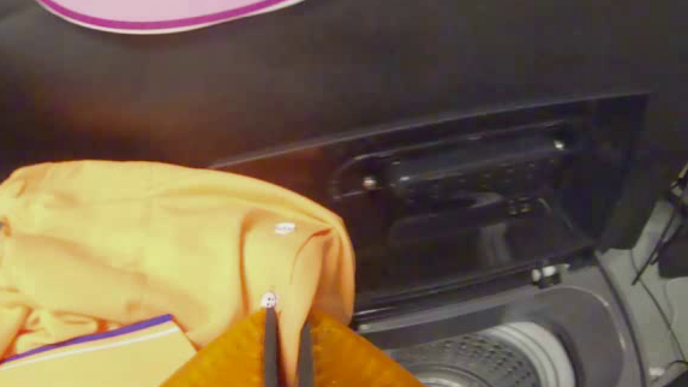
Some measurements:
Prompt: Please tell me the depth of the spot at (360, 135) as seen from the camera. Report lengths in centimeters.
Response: Depth: 27.6 cm.

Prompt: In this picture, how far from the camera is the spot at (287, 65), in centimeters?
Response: 23.4 cm or so.

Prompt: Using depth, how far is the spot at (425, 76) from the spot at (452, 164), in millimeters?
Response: About 85 mm.

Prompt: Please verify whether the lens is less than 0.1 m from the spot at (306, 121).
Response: nope

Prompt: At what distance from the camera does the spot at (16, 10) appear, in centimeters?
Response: I'd estimate 16.1 cm.

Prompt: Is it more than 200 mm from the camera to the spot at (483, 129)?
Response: yep

